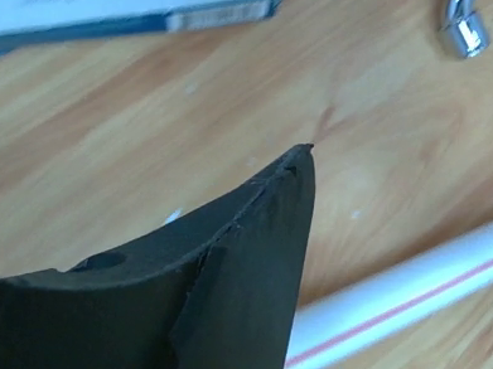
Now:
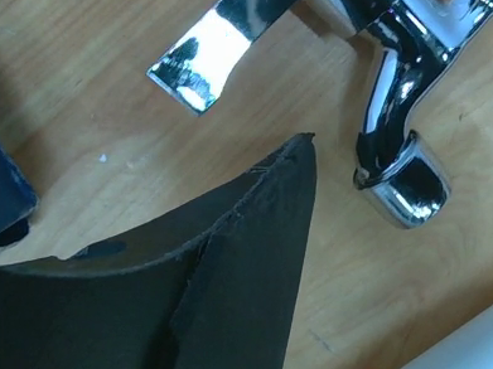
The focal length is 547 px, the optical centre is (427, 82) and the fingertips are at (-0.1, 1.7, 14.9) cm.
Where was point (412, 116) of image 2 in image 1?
[474, 2]
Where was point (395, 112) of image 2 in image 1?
out of view
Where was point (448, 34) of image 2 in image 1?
out of view
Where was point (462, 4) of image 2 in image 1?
out of view
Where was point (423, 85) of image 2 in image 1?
out of view
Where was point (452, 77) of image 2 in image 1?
out of view
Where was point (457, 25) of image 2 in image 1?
out of view
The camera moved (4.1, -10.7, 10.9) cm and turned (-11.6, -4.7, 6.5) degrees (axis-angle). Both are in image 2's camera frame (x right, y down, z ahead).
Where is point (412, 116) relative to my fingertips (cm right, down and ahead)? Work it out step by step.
Match in image 1: (474, 2)
Lens distortion: small
With the camera's turn undone = (474, 2) rotated by (11.6, 4.7, -6.5) degrees = (507, -125)
Disparity in y = -125 - 116 = -241 px
Pixels from centre = -125 - 82 = -207 px
Depth = (focal length * move down - pixels from centre * move ahead) / disparity = (547 * (-10.7) - (-207) * 10.9) / (-241) = (-5852.9 - (-2256.3)) / (-241) = -3596.6 / (-241) = 14.9 cm
Right of the camera = (x - centre x) * depth / focal length = (412 - 427) * 14.9 / 547 = -0.4 cm
Down from the camera = (y - centre y) * depth / focal length = (116 - 82) * 14.9 / 547 = 0.9 cm
From the fingertips = (right, down, depth) - fingertips = (-0.4, 0.9, 14.9) - (-0.1, 1.7, 14.9) = (-0.3, -0.8, 0.0) cm
Between the fingers? maybe
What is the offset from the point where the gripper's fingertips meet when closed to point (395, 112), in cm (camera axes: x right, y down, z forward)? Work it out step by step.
Match in image 1: out of view, so can't triangulate
Estimated depth ≈ 14.1 cm
Right of the camera = (x - centre x) * depth / focal length = (395 - 427) * 14.1 / 547 = -0.8 cm
Down from the camera = (y - centre y) * depth / focal length = (112 - 82) * 14.1 / 547 = 0.8 cm
From the fingertips = (right, down, depth) - fingertips = (-0.8, 0.8, 14.1) - (-0.1, 1.7, 14.9) = (-0.7, -0.9, -0.8) cm
Between the fingers? maybe
